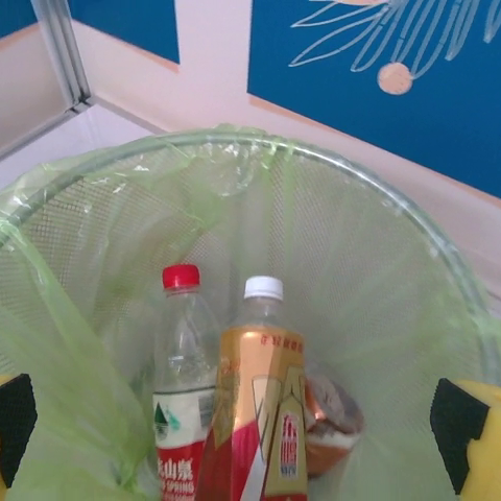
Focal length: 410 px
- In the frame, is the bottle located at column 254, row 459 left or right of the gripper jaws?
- right
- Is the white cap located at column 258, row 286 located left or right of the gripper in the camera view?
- right
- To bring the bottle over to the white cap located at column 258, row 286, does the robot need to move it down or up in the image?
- up
